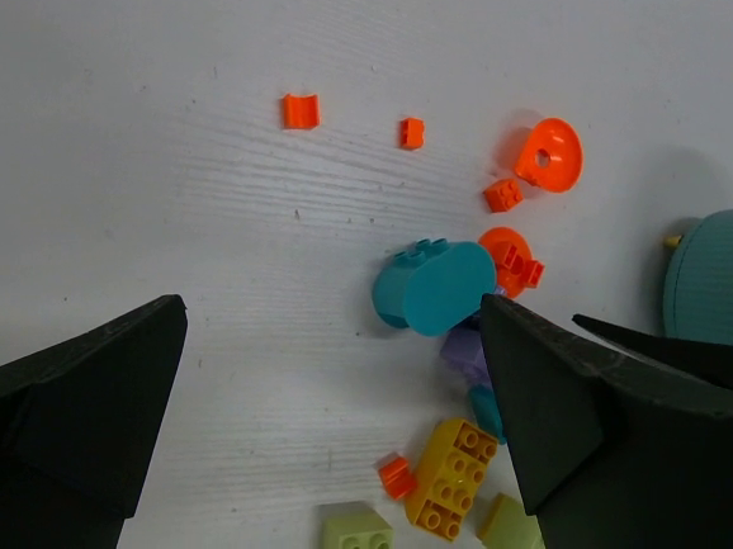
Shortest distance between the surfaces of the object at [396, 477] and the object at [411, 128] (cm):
17.4
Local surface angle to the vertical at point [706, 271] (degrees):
6
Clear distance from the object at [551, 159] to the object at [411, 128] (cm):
6.2
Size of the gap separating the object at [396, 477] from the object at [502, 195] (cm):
15.5
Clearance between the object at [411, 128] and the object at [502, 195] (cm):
5.3
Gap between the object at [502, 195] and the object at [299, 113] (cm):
11.5
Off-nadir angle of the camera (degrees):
27
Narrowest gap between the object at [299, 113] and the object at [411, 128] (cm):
5.3
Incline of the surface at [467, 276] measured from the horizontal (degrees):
1
